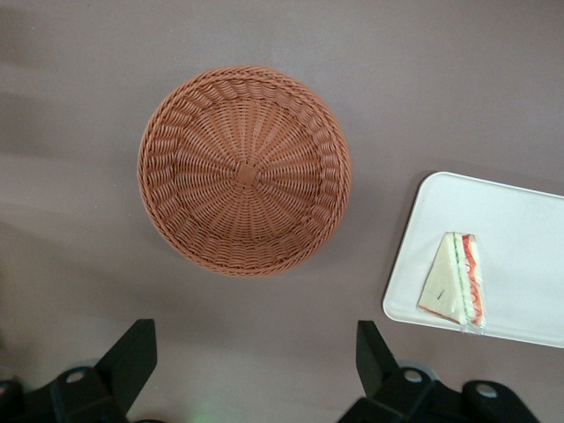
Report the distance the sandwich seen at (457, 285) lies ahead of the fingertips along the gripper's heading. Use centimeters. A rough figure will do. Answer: 33 cm
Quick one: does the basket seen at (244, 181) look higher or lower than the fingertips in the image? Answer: higher
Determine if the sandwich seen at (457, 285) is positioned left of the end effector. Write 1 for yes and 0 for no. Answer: 0
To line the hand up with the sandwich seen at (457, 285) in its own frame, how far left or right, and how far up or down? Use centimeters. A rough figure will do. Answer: right by 27 cm, down by 11 cm
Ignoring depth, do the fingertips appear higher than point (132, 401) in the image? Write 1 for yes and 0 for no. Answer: 1
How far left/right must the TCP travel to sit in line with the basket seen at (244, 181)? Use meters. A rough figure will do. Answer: left by 0.04 m
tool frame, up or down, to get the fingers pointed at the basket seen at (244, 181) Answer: up
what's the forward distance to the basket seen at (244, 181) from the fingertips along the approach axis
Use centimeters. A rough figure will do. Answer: 36 cm
